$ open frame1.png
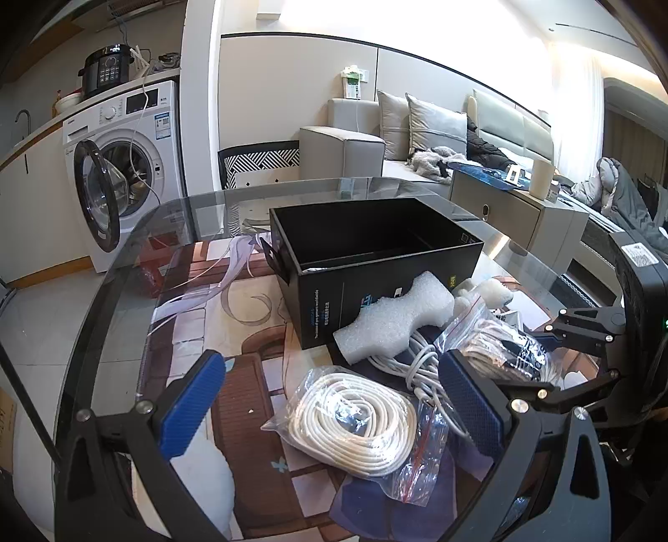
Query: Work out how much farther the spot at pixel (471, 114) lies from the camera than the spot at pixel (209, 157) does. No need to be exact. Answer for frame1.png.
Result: 66 cm.
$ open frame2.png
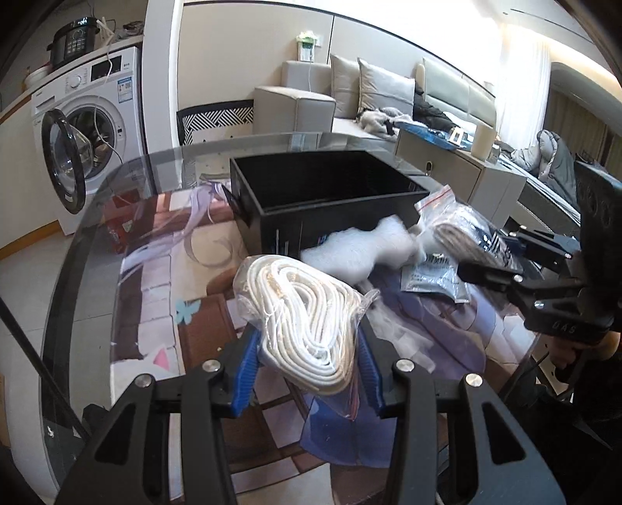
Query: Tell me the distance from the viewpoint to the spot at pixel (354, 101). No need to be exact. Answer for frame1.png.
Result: 133 cm.
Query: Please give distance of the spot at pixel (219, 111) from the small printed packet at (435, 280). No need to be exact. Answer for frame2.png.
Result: 162 cm.
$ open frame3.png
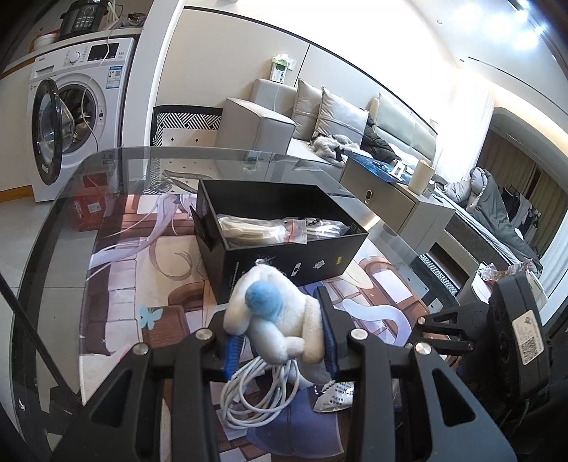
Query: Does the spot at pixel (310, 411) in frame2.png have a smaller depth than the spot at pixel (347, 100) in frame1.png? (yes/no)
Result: Yes.
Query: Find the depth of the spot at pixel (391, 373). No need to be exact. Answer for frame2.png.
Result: 8 cm.
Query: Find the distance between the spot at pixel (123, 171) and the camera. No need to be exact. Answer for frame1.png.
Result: 76 cm.
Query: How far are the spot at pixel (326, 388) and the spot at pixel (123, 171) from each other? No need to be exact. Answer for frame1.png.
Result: 121 cm.
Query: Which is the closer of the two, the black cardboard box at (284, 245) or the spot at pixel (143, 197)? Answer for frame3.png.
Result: The black cardboard box at (284, 245).
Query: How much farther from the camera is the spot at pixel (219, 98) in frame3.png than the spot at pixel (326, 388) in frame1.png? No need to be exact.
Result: 118 cm.
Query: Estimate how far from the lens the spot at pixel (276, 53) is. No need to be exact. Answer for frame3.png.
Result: 123 cm.
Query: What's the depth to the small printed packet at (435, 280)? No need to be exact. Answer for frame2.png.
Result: 22 cm.
